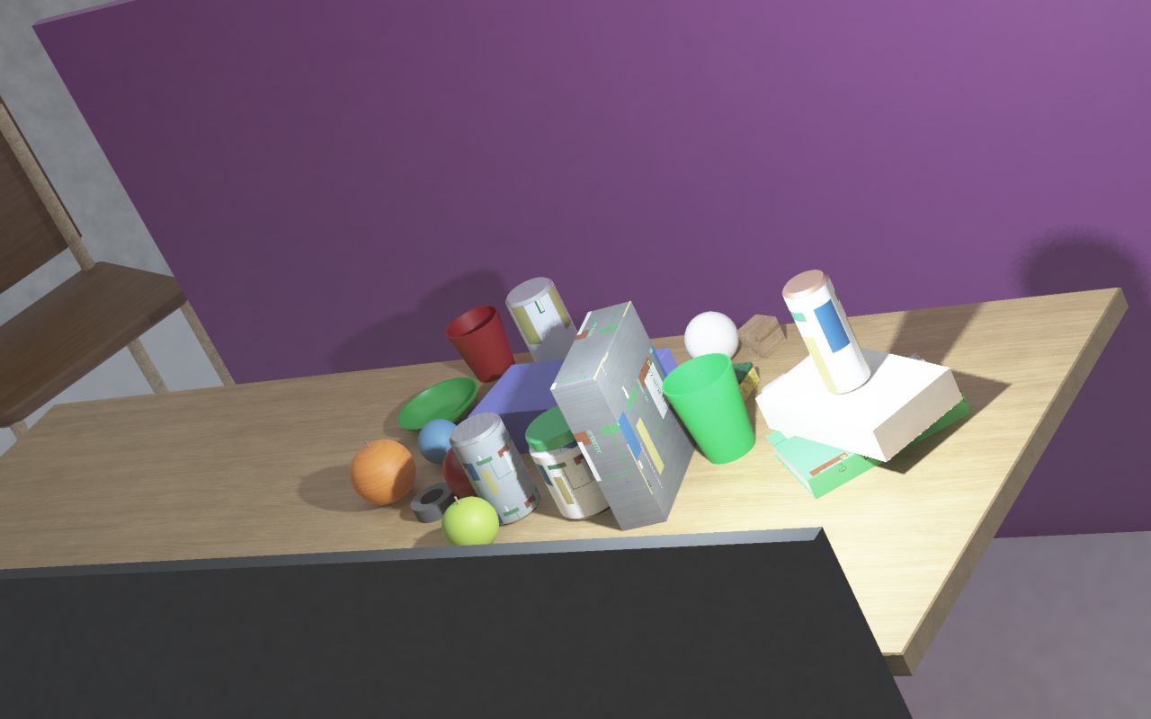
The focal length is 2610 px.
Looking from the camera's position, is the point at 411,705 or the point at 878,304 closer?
the point at 411,705

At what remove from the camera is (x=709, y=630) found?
99.31 inches

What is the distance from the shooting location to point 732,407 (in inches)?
115.62

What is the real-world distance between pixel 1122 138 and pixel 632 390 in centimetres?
75.8

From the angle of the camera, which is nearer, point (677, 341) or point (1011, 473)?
point (1011, 473)

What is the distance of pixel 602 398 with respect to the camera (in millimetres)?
2844

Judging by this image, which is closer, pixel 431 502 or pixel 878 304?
pixel 431 502

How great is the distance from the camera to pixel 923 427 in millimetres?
2783

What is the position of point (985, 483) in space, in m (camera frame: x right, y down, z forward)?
(0.423, 0.128, 2.697)

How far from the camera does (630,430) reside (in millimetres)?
2883

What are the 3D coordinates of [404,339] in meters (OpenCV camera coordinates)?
(-0.269, -0.032, 4.099)

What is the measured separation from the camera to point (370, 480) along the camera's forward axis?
126.15 inches

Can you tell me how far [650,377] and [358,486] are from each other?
45.7cm

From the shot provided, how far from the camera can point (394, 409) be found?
3.485 meters

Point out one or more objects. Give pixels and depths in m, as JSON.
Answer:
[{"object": "bowl", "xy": [439, 403], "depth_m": 3.421}, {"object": "can", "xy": [495, 466], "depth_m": 3.027}]

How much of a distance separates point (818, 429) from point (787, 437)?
69 mm

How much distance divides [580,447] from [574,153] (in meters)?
0.892

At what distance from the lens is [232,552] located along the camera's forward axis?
332.3cm
